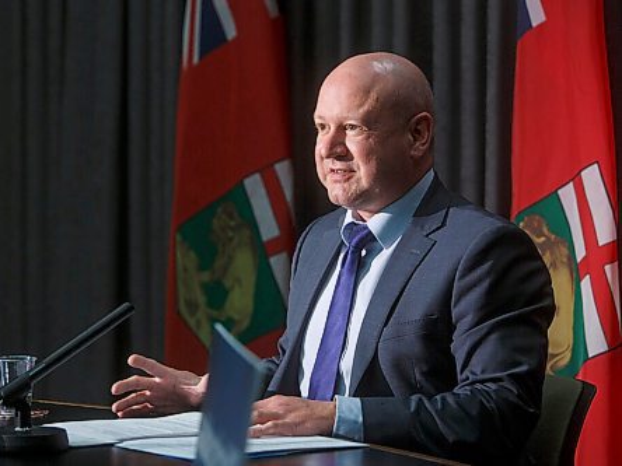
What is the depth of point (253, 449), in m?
3.86
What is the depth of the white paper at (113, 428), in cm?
398.4
